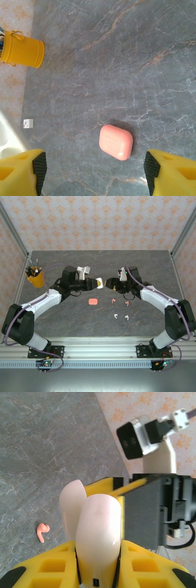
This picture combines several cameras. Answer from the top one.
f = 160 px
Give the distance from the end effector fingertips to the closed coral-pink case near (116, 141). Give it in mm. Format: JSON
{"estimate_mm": 148}

